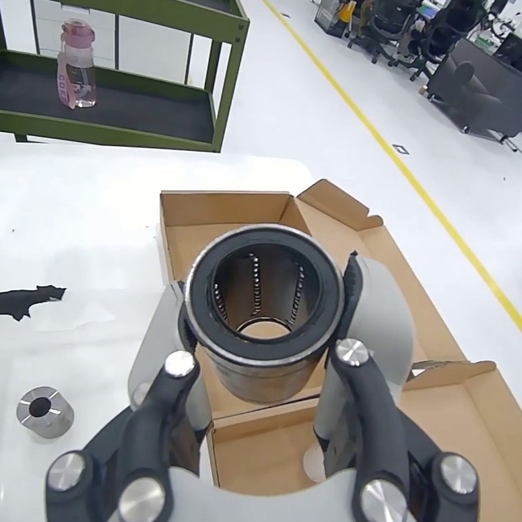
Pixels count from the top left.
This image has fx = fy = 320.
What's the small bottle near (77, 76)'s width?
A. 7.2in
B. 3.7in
B.
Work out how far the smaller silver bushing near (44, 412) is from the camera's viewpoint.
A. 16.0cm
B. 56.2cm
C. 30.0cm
C.
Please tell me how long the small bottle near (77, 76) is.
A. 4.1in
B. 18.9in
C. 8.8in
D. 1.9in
C.
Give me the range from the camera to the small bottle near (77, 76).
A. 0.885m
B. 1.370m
A.
